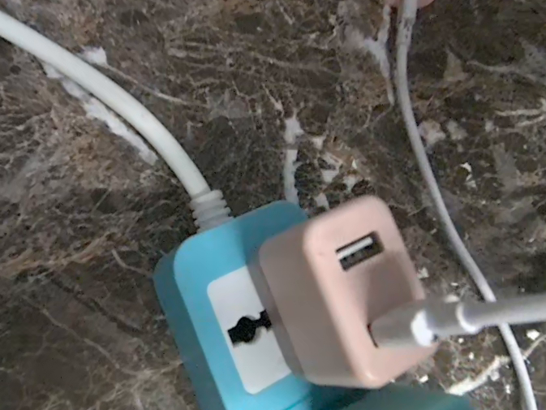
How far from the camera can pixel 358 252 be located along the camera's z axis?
5.22 inches

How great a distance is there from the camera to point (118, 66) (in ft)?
0.656

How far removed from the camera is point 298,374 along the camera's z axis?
0.164 metres

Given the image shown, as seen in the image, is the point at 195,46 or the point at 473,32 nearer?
the point at 195,46

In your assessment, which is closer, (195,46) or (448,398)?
(448,398)

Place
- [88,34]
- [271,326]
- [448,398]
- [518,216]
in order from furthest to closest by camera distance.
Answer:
[518,216] → [88,34] → [271,326] → [448,398]

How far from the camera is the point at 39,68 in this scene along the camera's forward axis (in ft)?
0.620

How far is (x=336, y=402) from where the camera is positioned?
165 millimetres

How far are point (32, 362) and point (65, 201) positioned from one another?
0.163 ft

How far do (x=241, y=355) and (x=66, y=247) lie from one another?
0.068m

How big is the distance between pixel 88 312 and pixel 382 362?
0.099 m

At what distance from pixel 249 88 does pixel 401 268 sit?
0.361ft

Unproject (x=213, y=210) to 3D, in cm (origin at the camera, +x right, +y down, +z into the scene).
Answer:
(-2.1, 0.2, 18.9)

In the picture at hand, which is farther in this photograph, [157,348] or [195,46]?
[195,46]

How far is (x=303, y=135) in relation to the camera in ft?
0.730

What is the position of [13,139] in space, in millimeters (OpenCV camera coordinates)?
(-87, -20, 180)

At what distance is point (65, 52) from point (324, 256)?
0.386ft

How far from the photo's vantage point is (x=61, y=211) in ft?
0.592

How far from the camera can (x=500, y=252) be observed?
246 millimetres

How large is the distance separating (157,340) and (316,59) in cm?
12.6

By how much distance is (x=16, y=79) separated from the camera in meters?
0.185

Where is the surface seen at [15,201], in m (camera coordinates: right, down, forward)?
(-0.084, -0.001, 0.176)

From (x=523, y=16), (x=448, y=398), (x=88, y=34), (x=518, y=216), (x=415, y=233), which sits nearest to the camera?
(x=448, y=398)
